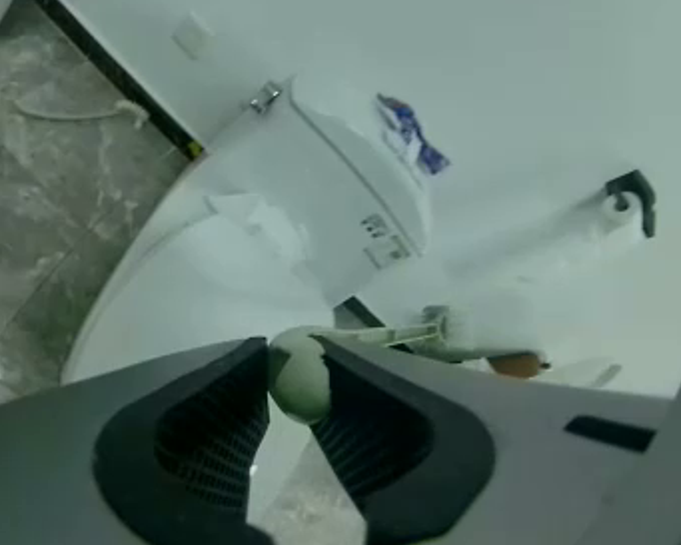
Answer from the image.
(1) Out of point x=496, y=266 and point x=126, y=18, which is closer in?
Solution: point x=126, y=18
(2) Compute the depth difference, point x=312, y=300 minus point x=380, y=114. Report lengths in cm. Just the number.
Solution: 8.6
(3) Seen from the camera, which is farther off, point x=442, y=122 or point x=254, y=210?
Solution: point x=442, y=122
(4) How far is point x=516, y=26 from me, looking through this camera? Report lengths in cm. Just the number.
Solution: 43.1
